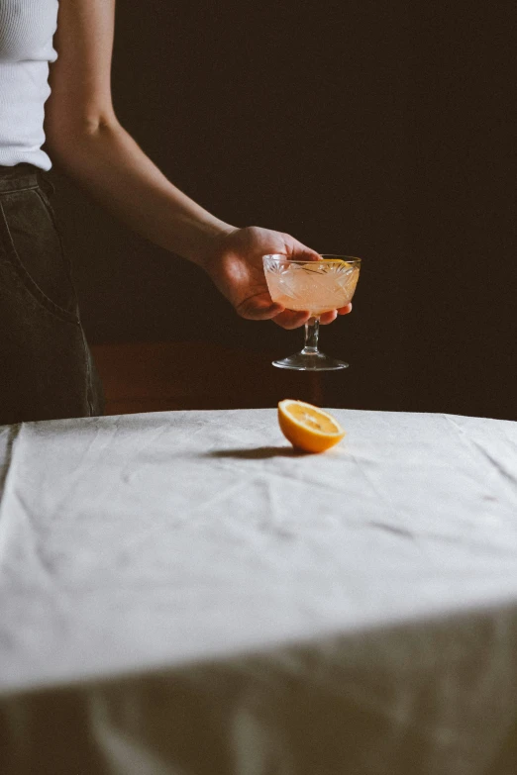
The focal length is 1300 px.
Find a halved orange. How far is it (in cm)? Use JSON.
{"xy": [308, 426], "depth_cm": 110.6}
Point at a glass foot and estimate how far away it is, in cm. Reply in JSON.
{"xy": [310, 362], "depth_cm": 133.0}
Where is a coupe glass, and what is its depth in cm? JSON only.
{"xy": [311, 299], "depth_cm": 137.3}
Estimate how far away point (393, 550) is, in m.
0.912
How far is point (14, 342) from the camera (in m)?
1.335
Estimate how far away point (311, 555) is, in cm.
90.2
